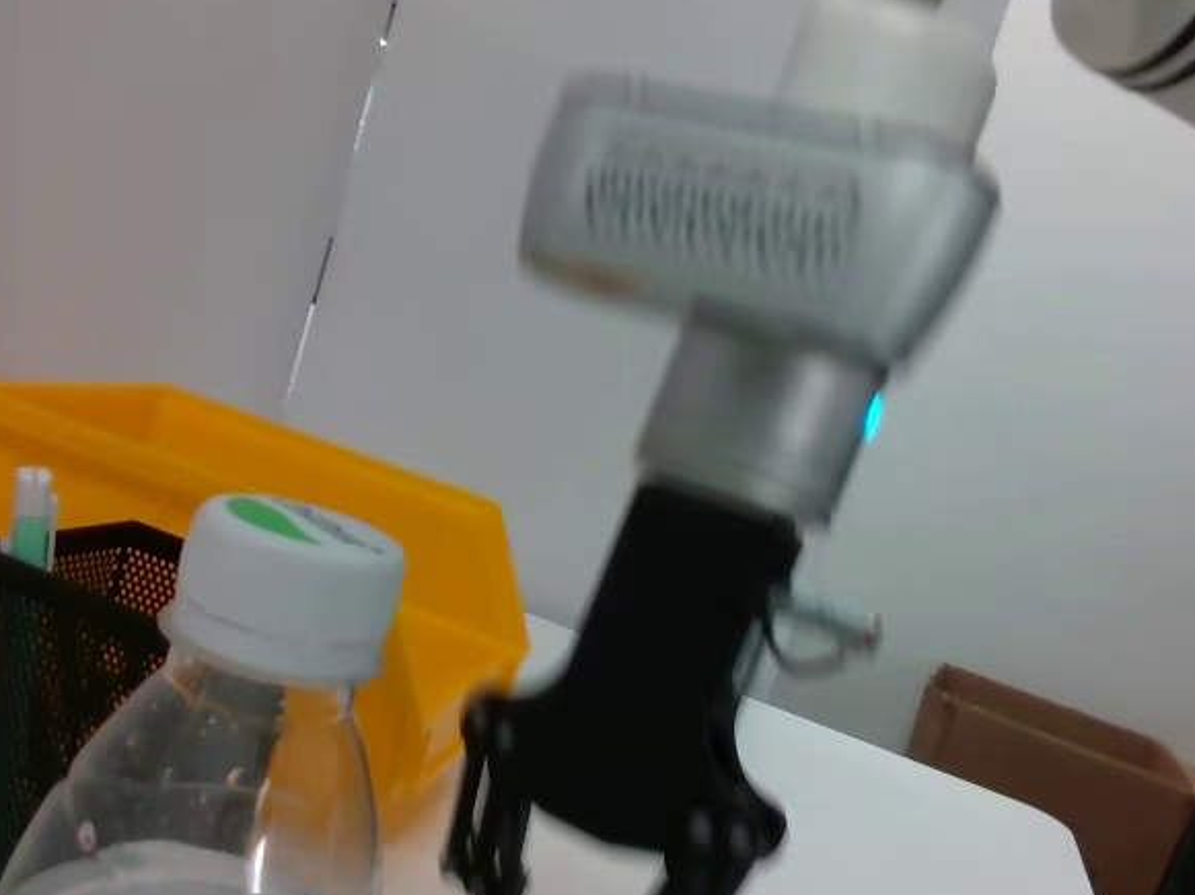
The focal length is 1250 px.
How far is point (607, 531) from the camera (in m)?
0.880
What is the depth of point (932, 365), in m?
2.553
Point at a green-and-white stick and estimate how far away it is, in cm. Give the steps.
Pixel: (29, 517)
Edge pixels: (28, 563), (34, 467)
Apparent span = sqrt((34 - 28)^2 + (563 - 467)^2) = 96 px
Physical span ≈ 2.7 cm
Depth = focal length * physical span / apparent span = 1250 * 2.7 / 96 = 35.2 cm
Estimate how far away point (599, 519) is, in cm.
88.0
